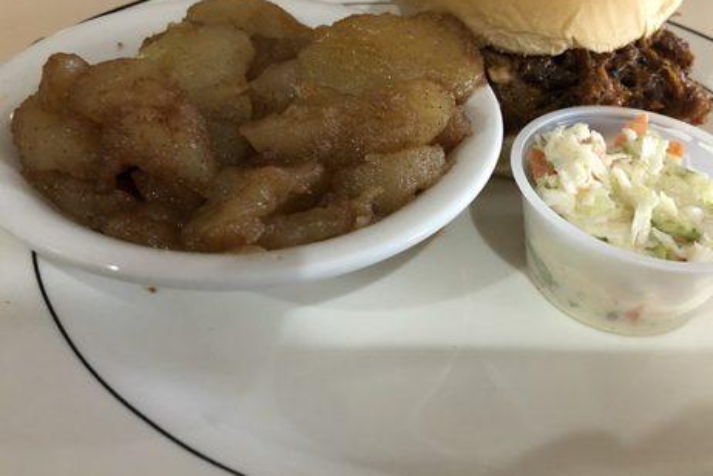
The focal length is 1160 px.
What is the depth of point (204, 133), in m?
0.299
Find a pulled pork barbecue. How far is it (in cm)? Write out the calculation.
Pixel: (601, 79)
Endpoints: (493, 82), (706, 88)
Size in pixels = √((706 - 493)² + (88 - 82)²) = 213 px
Actual size ≈ 6.9 cm
Depth = focal length × actual size / size in pixels = 1160 × 6.9 / 213 = 37.6 cm
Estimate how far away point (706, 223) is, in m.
0.323
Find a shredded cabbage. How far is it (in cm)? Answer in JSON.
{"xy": [639, 195], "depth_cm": 32.2}
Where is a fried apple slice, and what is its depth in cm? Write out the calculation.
Pixel: (354, 124)
Endpoints: (250, 142), (452, 107)
Size in pixels = √((452 - 250)² + (142 - 107)²) = 205 px
Actual size ≈ 5.4 cm
Depth = focal length × actual size / size in pixels = 1160 × 5.4 / 205 = 30.6 cm
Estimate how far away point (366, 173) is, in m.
0.300
